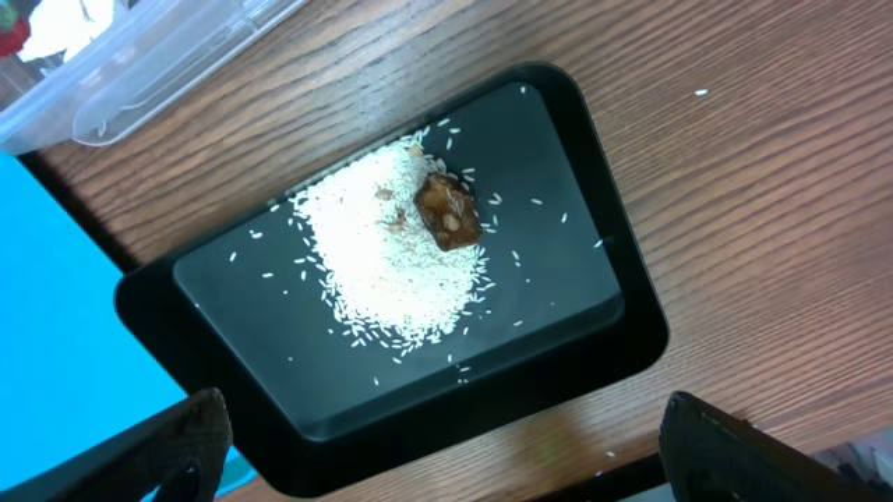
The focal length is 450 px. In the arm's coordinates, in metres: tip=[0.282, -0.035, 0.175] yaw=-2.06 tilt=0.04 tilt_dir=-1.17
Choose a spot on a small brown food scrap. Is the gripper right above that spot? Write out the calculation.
Small brown food scrap: at (444, 202)
Where the gripper would land: (436, 199)
Gap right in the image ~ 0.004 m
Gap up in the image ~ -0.001 m
Image right, in the arm's axes = (cos(yaw), sin(yaw)) = (cos(-2.06), sin(-2.06)) = (-0.470, -0.883)
Image up, in the arm's axes = (-sin(yaw), cos(yaw)) = (0.883, -0.470)
Move = gap right * image right + gap up * image up = 0.004 * (-0.470, -0.883) + (-0.001) * (0.883, -0.470) = (-0.003, -0.003) m
Target = tip + move = (0.282, -0.035) + (-0.003, -0.003) = (0.279, -0.038) m
Length of the move = sqrt((-0.003)**2 + (-0.003)**2) = 0.004 m
Lined up (within 0.02 m)? 0.004 < 0.02, so yes
